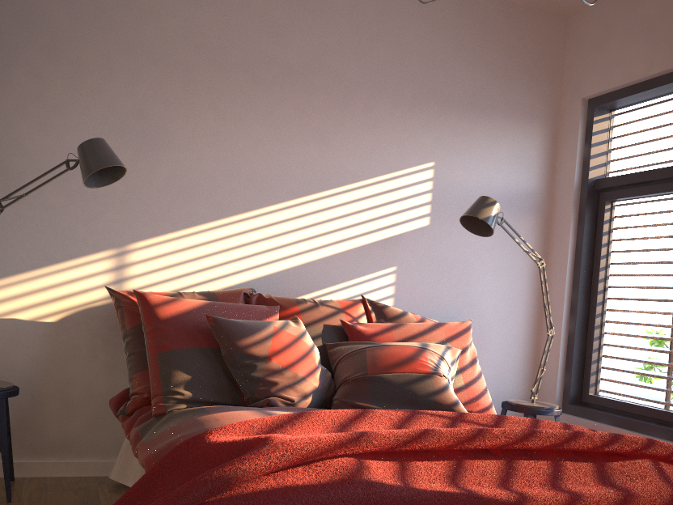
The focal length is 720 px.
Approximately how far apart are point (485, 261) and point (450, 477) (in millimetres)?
2619

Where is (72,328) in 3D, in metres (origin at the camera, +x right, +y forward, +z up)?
(-1.33, 3.55, -0.38)

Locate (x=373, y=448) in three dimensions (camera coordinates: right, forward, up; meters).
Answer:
(0.10, 1.95, -0.54)

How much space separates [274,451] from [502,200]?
306cm

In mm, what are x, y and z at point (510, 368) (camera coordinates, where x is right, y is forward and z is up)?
(1103, 4537, -736)

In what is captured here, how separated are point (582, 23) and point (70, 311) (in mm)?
3498

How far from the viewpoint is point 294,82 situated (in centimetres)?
405

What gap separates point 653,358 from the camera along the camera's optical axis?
4008 mm

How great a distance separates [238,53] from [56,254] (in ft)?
4.72

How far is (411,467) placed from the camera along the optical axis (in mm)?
2005

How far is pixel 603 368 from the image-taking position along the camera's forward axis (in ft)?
14.2

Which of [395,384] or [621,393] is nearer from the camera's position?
[395,384]

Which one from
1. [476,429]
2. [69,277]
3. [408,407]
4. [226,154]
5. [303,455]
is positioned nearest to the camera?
[303,455]

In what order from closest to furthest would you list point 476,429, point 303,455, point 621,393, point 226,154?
point 303,455, point 476,429, point 226,154, point 621,393

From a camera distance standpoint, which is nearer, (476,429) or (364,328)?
(476,429)

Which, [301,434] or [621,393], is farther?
[621,393]

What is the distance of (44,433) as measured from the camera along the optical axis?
348cm

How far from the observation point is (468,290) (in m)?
4.44

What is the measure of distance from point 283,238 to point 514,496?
2.34 metres

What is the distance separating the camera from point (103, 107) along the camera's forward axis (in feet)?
12.0

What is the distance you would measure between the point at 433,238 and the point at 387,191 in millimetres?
405

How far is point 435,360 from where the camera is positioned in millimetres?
3262

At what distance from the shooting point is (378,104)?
4237 mm
